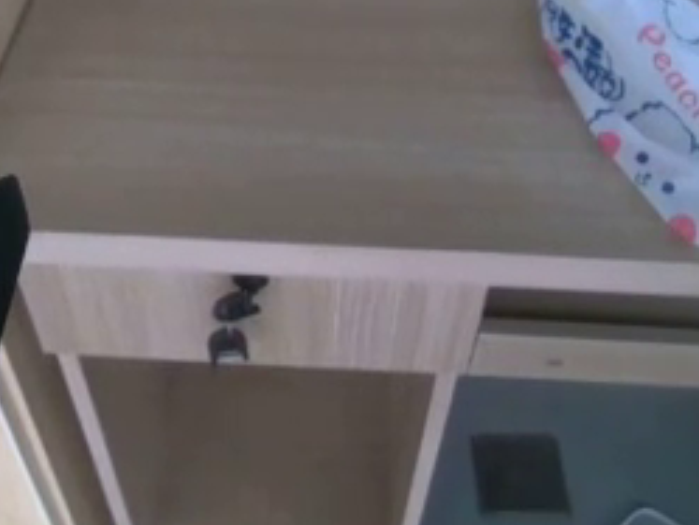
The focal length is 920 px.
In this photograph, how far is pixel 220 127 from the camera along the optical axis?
547 mm

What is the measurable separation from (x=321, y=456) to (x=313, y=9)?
553 mm

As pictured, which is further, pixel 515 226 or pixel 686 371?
pixel 686 371

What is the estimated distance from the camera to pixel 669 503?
1134mm

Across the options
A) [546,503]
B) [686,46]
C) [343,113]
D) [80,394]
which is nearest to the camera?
[686,46]

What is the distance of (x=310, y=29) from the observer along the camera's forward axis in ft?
2.00

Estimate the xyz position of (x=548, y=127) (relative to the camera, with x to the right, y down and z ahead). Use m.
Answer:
(0.120, -0.080, 0.564)

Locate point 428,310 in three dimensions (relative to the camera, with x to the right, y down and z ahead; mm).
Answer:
(46, 29, 554)

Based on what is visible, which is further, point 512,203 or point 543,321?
point 543,321

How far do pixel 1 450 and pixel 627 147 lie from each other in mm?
482

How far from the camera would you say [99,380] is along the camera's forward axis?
69.1 centimetres

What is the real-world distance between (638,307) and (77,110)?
36.0cm

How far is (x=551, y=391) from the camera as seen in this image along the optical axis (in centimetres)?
121.8

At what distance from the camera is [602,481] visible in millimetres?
1147

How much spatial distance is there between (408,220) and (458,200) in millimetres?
33

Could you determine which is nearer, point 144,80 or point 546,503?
point 144,80

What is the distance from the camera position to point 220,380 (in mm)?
1059

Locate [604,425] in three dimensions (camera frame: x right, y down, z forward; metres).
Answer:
(0.321, 0.207, 1.191)

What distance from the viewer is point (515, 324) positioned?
0.58 meters

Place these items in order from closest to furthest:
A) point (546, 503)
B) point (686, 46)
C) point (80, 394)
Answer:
point (686, 46) < point (80, 394) < point (546, 503)

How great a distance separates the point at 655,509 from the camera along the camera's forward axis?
112.8 centimetres

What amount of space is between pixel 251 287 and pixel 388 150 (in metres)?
0.11

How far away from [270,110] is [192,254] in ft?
0.37
